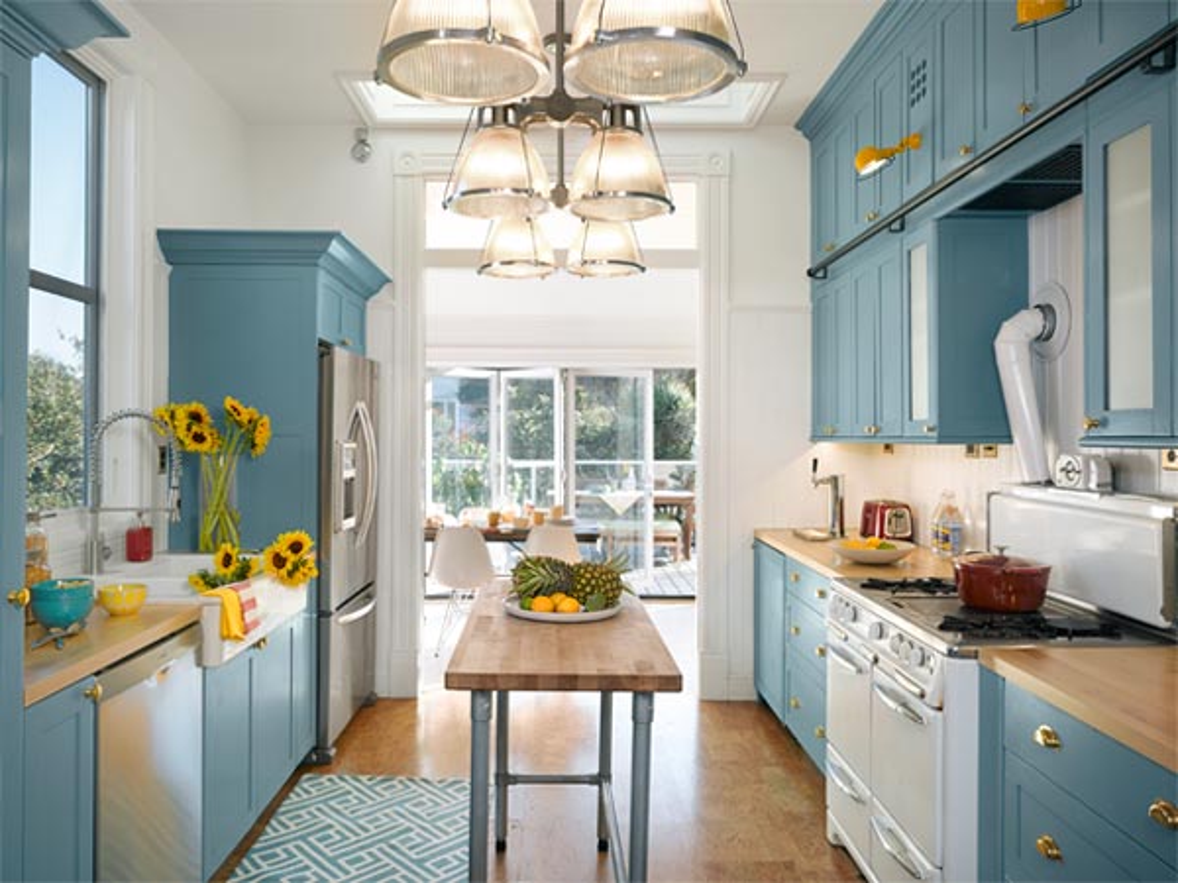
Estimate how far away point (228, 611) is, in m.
2.695
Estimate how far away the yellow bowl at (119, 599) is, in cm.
252.5
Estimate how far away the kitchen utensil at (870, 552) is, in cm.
346.4
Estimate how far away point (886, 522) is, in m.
4.188
